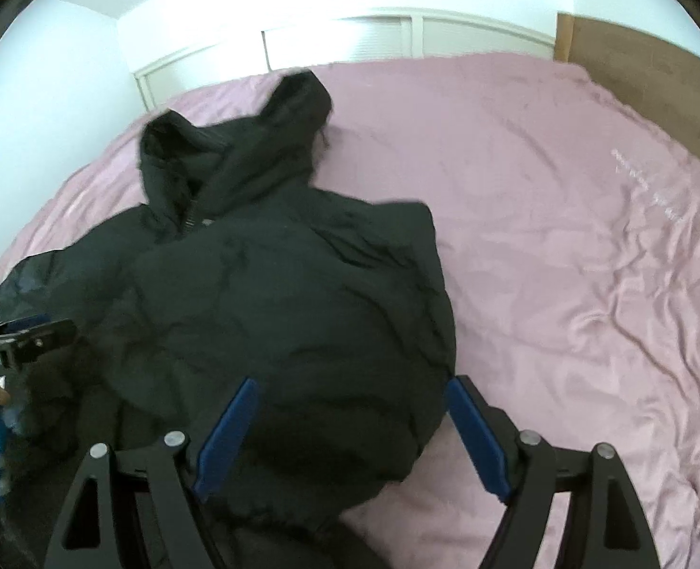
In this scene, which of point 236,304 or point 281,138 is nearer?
point 236,304

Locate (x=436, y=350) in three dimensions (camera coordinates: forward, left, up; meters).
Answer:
(0.160, -0.050, -0.037)

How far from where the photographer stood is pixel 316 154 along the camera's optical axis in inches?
17.02

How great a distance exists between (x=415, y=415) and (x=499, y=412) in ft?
0.22

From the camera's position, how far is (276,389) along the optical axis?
0.13 metres

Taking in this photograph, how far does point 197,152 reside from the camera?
0.36m

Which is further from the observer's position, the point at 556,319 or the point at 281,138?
the point at 281,138

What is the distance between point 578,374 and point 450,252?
0.17 m

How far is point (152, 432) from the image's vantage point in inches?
6.15

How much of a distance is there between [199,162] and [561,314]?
47.0 centimetres

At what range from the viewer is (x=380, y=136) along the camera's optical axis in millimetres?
454

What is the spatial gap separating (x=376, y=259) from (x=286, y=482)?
14.9 centimetres

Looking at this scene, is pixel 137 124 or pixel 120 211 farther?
pixel 137 124

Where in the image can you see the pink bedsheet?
(572, 264)

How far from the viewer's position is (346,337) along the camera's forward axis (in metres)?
0.14

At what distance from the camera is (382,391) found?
0.440 feet

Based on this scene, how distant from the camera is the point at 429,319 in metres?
0.17

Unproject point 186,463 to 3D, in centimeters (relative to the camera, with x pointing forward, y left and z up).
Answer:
(5.9, 4.4, -4.7)

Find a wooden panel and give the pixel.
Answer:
(653, 68)

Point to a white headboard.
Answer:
[405, 35]
